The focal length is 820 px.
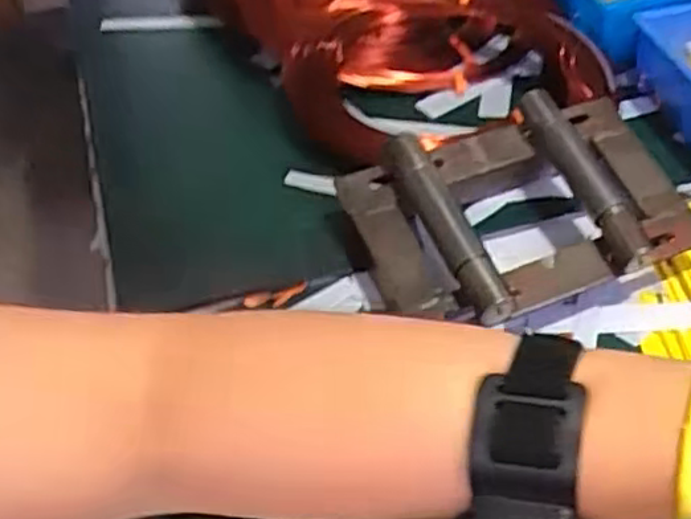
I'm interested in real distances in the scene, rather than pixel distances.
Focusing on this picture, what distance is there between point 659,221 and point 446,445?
290mm

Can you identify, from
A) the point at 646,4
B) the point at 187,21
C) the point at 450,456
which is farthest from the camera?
the point at 187,21

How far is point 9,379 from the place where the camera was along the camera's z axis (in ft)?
0.88

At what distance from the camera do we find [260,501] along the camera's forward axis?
0.29 meters

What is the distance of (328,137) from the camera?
0.59m

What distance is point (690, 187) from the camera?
0.54m

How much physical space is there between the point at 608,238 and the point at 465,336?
229mm

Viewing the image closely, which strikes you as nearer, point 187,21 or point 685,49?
point 685,49

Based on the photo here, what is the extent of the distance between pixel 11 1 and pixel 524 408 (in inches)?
71.85

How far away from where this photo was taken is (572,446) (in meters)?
0.24

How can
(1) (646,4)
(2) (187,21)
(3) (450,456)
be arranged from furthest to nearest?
1. (2) (187,21)
2. (1) (646,4)
3. (3) (450,456)

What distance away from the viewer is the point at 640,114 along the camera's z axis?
60.7 cm

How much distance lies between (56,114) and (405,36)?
1.41 metres

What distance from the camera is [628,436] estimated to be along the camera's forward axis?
0.24 m

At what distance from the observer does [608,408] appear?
0.800ft

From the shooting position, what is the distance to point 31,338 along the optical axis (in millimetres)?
281

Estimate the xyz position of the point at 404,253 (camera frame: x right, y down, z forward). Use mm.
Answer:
(39, -3, 516)

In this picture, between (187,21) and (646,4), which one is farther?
(187,21)

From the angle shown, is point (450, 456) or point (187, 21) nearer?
point (450, 456)

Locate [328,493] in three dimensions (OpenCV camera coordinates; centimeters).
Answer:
(-0.4, 7.9, 28.0)

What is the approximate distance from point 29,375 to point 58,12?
1.68 m

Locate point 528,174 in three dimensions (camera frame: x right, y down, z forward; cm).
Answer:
(12.3, -5.7, 53.5)

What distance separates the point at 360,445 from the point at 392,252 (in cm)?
25.5
